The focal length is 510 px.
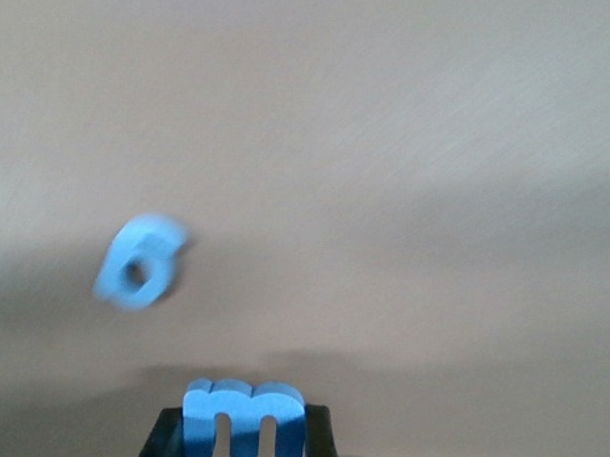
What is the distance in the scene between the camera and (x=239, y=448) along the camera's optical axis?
0.148 meters

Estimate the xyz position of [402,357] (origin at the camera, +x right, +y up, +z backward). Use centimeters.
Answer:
(3.8, -5.1, -19.9)

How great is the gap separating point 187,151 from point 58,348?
0.299 feet

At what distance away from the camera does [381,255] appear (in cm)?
19.7

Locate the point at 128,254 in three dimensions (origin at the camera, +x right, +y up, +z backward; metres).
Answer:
(-0.065, -0.009, -0.183)

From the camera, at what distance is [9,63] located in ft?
0.602

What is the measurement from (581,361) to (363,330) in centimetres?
8.8

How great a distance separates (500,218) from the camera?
0.655ft

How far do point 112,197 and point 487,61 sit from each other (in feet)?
0.493

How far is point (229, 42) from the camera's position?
0.189 metres

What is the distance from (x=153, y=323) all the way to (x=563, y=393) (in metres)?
0.164

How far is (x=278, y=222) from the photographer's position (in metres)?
0.194

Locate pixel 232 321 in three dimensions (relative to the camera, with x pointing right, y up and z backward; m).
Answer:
(-0.028, -0.036, -0.194)

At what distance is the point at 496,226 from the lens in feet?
0.655

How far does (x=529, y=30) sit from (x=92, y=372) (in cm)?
21.2

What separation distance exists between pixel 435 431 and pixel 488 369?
3.2 cm

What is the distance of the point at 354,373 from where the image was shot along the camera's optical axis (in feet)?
0.650

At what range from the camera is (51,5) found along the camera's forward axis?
7.23 inches
